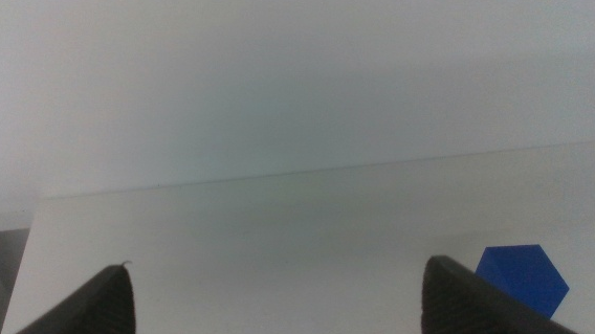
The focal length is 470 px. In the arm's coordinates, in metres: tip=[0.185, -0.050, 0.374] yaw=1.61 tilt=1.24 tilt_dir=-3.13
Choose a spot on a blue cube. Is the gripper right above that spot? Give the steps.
Blue cube: at (521, 279)
Going straight down, the gripper lands: below the image
Gap right in the image ≈ 0.231 m
Gap up in the image ≈ 0.185 m
Image right, in the arm's axes = (cos(yaw), sin(yaw)) = (cos(1.61), sin(1.61)) = (-0.039, 0.999)
Image up, in the arm's axes = (-sin(yaw), cos(yaw)) = (-0.999, -0.039)
Move = gap right · image right + gap up · image up = 0.231 · (-0.039, 0.999) + 0.185 · (-0.999, -0.039) = (-0.194, 0.224) m
New position = tip + move = (0.185, -0.050) + (-0.194, 0.224) = (-0.009, 0.174) m
Distance to move = √((-0.194)² + 0.224²) = 0.296 m
Lined up (within 0.02 m)? 0.296 ≥ 0.02, so no
